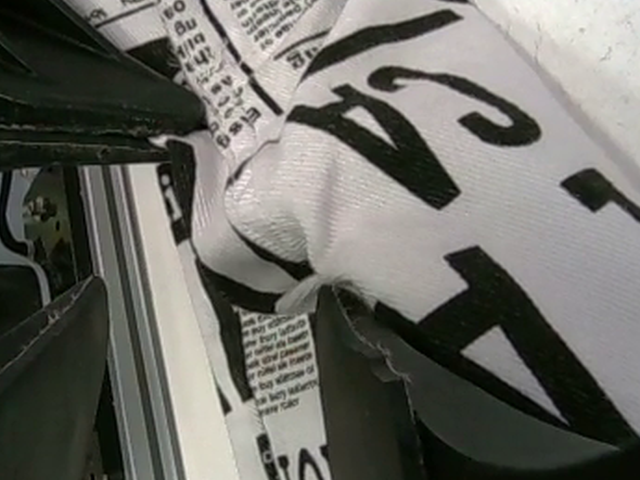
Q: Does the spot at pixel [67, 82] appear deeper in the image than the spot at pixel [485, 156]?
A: yes
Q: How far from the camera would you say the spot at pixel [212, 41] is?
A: approximately 7.0 inches
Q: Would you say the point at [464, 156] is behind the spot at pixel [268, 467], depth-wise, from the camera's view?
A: no
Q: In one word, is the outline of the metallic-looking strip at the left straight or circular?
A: Straight
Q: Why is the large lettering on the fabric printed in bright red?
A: The large lettering on the fabric is black, not bright red.
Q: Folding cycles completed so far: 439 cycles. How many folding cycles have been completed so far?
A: A total of 439 folding cycles have been completed so far.
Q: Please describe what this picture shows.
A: The picture shows a close view of dark gripper fingers at a piece of white fabric printed with black, newspaper-style lettering, with a pale surface and a metallic-looking strip nearby.
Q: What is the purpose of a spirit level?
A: A spirit level is used to check whether a surface is horizontal or vertical.
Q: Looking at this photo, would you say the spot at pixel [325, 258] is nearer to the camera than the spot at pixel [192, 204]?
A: yes
